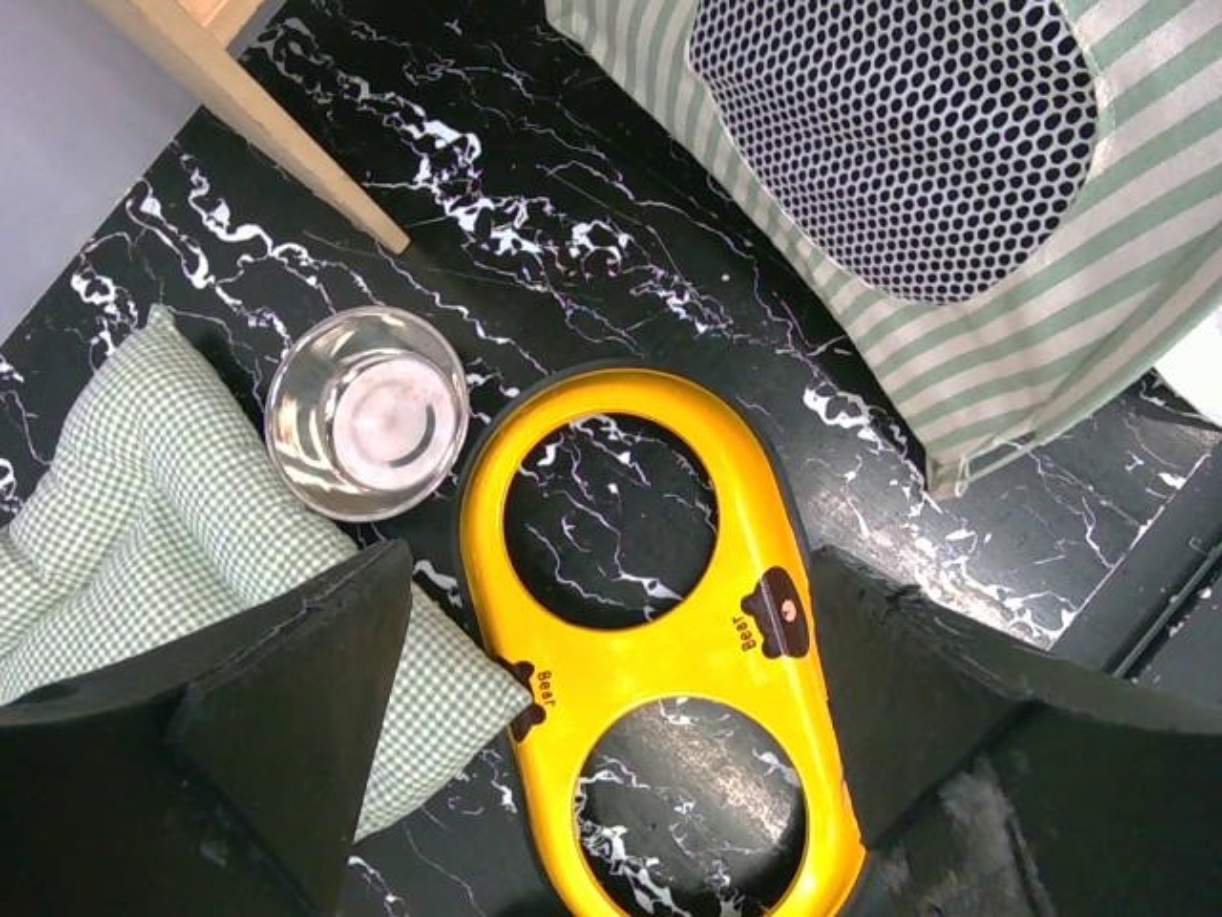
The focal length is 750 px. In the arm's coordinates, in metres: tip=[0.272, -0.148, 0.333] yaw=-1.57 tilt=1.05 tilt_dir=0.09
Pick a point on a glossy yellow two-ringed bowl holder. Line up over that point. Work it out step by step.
Glossy yellow two-ringed bowl holder: at (631, 669)
Where the gripper would land: (691, 587)
Gap right in the picture ≈ -0.031 m
Gap up in the picture ≈ -0.046 m
Picture right, in the arm's axes = (cos(yaw), sin(yaw)) = (cos(-1.57), sin(-1.57)) = (0.001, -1.000)
Picture up, in the arm's axes = (-sin(yaw), cos(yaw)) = (1.000, 0.001)
Move = gap right × picture right + gap up × picture up = -0.031 × (0.001, -1.000) + (-0.046) × (1.000, 0.001) = (-0.046, 0.031) m
Goal = tip + move = (0.272, -0.148) + (-0.046, 0.031) = (0.226, -0.117) m
Distance to move = √((-0.046)² + 0.031²) = 0.055 m
Lined up before moving (within 0.02 m)? 0.055 ≥ 0.02, so no
